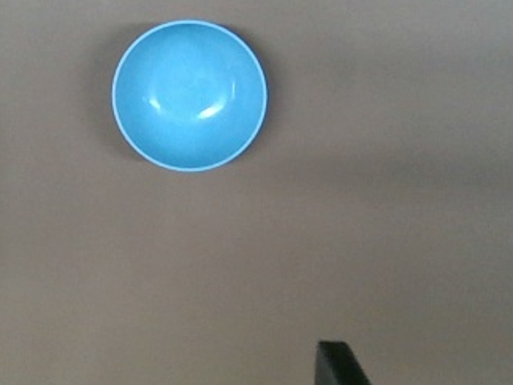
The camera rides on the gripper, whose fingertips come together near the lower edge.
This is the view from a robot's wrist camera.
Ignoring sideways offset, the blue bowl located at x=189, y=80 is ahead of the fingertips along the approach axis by 425 mm.
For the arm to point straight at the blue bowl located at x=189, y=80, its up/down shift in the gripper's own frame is 83 mm up.
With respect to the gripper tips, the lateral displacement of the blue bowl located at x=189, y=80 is 24 mm to the right.
